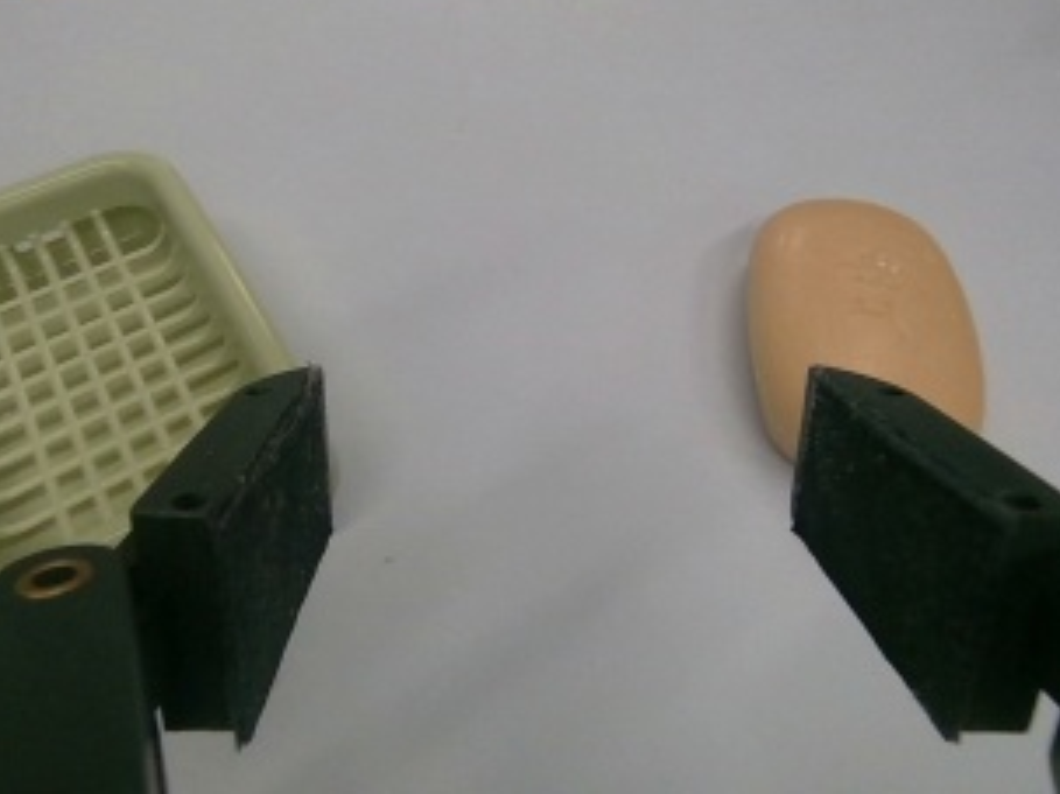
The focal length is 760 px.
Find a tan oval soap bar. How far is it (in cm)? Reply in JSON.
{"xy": [855, 306], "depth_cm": 19.4}
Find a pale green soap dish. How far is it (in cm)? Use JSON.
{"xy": [64, 330], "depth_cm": 20.6}
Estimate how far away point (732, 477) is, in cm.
19.2
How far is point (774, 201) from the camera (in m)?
0.250
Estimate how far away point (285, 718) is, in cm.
16.0
